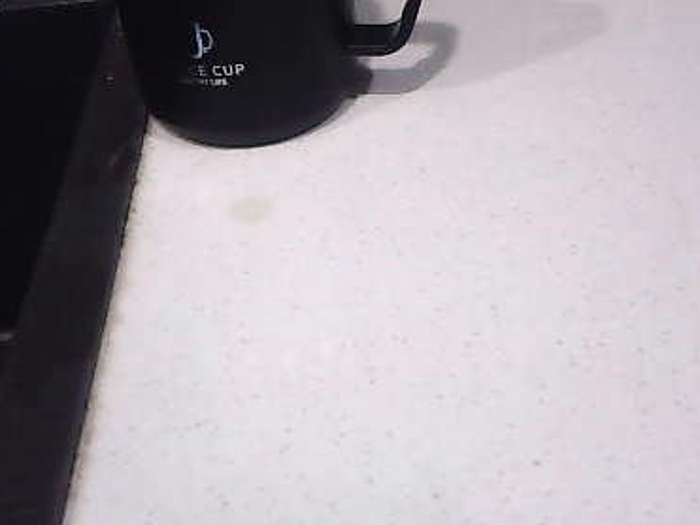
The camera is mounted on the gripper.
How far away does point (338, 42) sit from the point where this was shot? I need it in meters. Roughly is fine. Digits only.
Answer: 0.29
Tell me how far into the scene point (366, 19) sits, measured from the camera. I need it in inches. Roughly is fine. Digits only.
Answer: 15
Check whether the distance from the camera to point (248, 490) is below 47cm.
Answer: yep
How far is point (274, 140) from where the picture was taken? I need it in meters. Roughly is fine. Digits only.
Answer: 0.30
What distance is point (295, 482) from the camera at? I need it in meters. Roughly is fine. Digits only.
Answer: 0.20
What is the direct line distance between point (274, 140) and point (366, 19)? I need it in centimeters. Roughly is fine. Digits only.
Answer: 10
